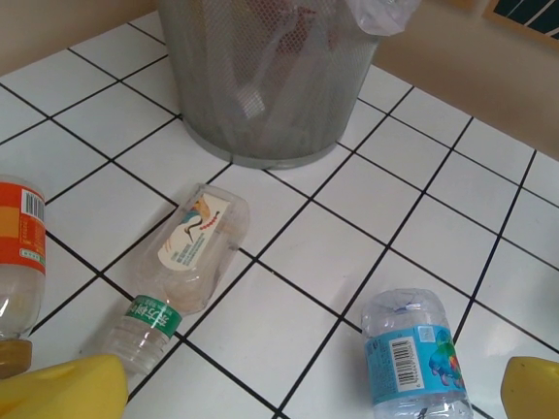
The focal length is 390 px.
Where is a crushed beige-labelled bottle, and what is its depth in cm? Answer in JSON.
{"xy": [186, 259], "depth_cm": 30.2}
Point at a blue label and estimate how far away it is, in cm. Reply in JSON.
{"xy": [412, 361], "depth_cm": 27.4}
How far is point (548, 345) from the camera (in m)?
0.374
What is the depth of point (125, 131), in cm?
44.6
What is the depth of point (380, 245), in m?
0.411
